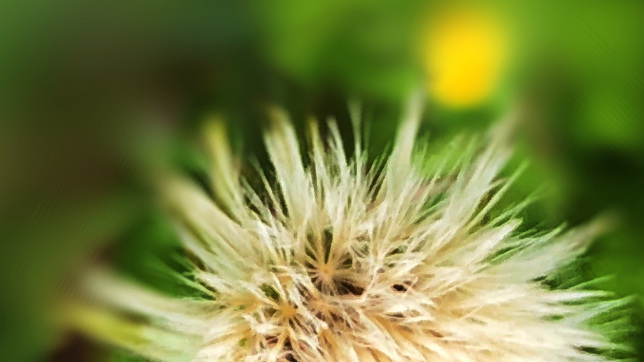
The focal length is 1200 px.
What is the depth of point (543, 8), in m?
0.13
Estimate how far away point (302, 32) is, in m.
0.13
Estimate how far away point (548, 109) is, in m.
0.13
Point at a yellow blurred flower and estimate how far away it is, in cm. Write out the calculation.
Pixel: (464, 54)
Opposite edges: (458, 106), (470, 5)
Size in the image = sqrt((470 - 458)^2 + (106 - 5)^2) = 102 px
Physical size: about 1.1 cm
Depth = focal length * physical size / size in the image = 1200 * 1.1 / 102 = 12.9 cm
